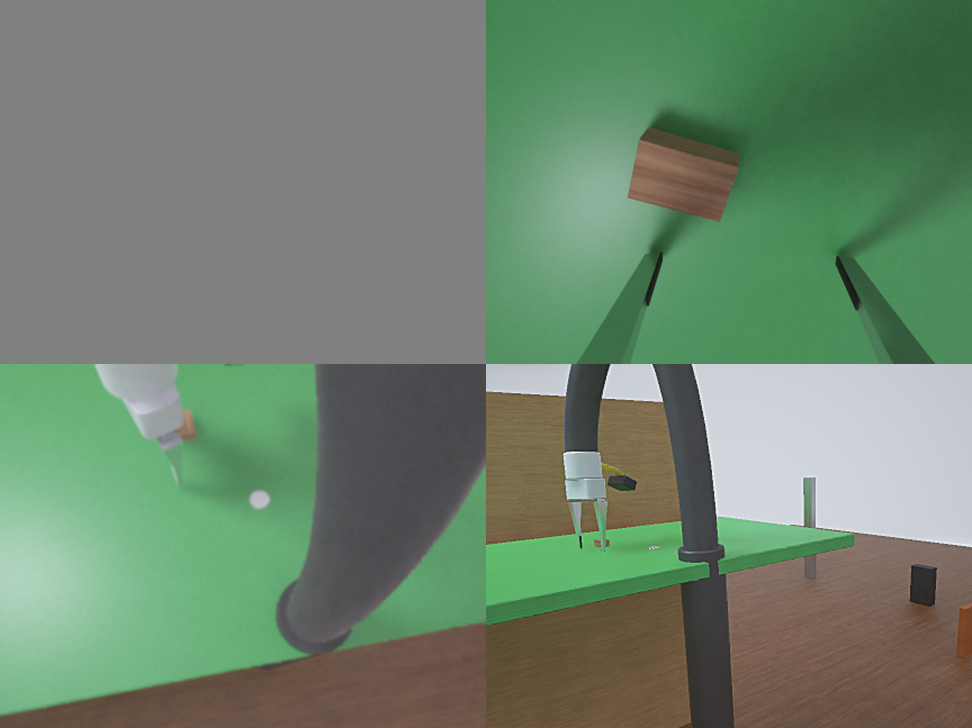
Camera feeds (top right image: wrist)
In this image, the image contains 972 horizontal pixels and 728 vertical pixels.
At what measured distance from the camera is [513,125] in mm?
135

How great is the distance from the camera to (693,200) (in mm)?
133

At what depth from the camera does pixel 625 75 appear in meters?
0.13

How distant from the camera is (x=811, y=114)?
0.13 metres

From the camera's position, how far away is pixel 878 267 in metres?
0.17

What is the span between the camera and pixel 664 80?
12.8 centimetres

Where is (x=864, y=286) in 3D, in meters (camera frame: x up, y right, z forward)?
(-0.043, 0.056, 0.141)

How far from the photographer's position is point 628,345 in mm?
112

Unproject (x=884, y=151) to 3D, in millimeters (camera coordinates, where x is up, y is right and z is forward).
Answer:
(13, 64, 140)

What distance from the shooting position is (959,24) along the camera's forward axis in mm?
120

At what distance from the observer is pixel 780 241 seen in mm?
160
